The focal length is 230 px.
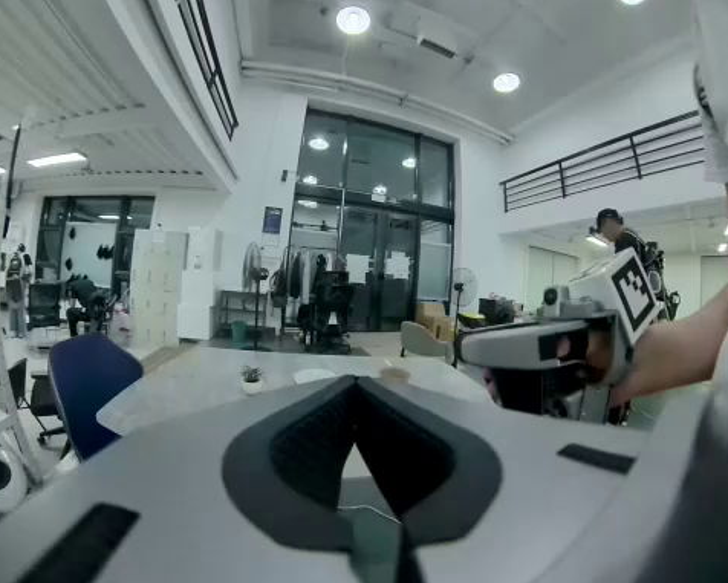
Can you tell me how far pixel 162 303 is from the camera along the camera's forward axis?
2.762 m

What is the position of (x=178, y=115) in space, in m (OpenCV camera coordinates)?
(-1.581, -1.469, 1.284)

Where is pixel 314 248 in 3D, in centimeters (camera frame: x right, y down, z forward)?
(-85.3, -73.3, 386.0)

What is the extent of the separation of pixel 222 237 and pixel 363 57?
13.631 ft

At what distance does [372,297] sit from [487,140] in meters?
4.891

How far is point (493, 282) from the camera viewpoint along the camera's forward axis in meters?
4.825

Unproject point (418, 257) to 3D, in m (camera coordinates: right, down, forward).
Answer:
(1.113, -0.677, 4.634)

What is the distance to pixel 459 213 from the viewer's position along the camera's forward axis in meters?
4.642

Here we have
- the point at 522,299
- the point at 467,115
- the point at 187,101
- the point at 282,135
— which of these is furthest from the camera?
the point at 522,299

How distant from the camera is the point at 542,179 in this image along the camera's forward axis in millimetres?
3838

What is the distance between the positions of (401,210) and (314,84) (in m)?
2.983

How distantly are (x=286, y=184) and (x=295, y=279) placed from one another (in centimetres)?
163.5

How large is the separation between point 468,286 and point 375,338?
2.106 m

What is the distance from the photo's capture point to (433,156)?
475.6 cm

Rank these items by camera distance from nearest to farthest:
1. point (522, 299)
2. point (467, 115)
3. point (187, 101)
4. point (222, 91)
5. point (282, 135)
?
1. point (187, 101)
2. point (222, 91)
3. point (282, 135)
4. point (467, 115)
5. point (522, 299)

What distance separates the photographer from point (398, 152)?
4.467m

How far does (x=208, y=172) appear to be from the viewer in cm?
248.5

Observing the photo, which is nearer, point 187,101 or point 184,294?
point 187,101

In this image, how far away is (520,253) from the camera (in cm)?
506.9

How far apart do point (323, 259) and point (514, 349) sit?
12.001 ft

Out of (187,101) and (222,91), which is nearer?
(187,101)

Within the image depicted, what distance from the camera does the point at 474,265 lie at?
4.673 metres
